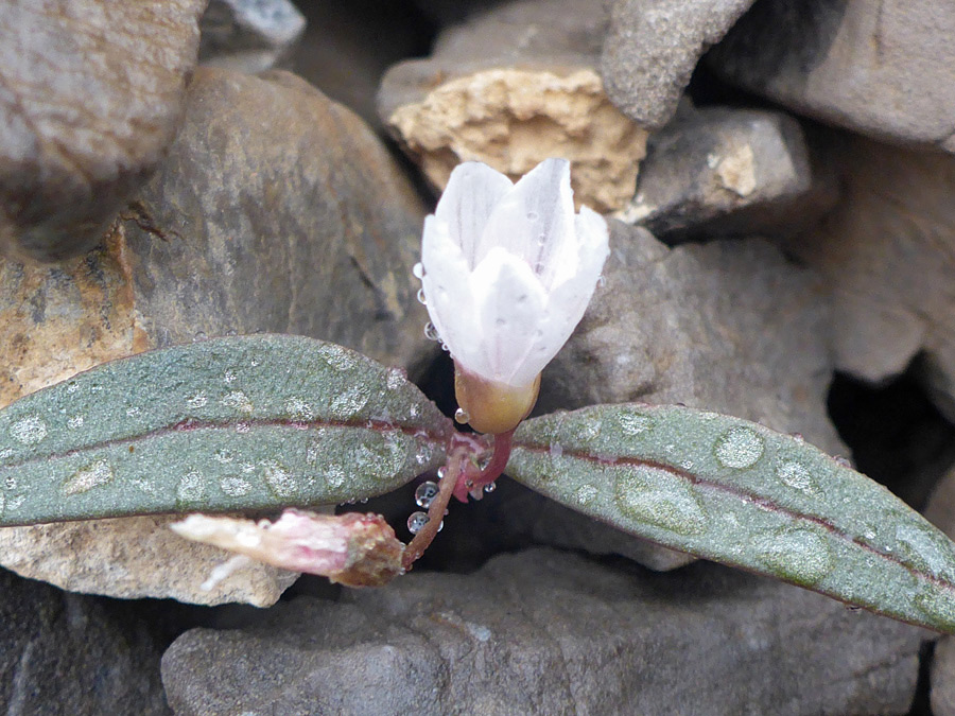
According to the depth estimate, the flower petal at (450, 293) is 2 inches from the camera.
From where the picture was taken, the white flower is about 2 inches away.
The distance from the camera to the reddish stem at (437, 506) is 2 inches.
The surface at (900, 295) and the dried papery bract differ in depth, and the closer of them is the dried papery bract.
